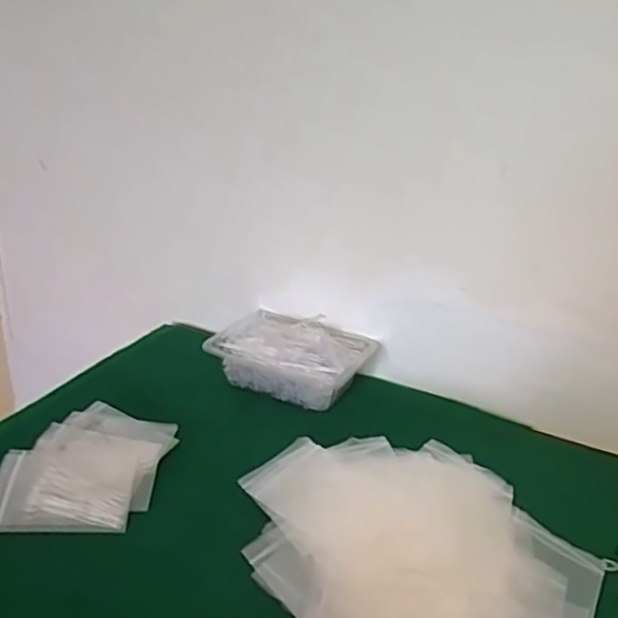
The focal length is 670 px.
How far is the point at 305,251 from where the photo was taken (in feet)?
3.007

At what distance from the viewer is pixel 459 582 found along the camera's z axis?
50.6 cm

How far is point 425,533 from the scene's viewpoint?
1.773 feet

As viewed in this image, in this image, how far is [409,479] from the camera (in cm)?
59.0

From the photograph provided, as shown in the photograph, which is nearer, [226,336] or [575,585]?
[575,585]

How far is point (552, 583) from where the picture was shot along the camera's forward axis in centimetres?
53.4

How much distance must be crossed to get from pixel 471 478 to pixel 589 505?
0.400ft

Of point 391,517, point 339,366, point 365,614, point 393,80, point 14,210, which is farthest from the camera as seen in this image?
point 14,210

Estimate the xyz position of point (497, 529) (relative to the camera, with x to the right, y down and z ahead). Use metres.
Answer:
(0.157, 0.183, 0.557)

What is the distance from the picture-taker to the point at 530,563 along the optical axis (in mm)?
543

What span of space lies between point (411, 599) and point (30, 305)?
79.0cm

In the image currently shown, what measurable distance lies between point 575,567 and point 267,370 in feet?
1.175

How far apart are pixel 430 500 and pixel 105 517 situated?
0.920ft

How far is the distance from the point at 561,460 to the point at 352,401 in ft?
0.744

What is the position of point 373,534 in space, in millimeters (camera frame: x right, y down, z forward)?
(53, 184, 543)

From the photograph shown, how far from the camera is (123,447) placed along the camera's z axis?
25.37 inches

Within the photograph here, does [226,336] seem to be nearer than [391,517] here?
No

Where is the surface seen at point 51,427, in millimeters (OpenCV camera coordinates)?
(-264, 122, 679)

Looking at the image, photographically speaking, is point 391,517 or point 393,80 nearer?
point 391,517

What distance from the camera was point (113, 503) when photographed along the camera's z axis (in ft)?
1.921

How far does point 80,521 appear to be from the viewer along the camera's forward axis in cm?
57.0

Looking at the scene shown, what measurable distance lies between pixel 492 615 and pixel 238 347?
0.396 metres

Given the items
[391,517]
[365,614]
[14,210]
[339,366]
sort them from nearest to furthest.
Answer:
[365,614] < [391,517] < [339,366] < [14,210]
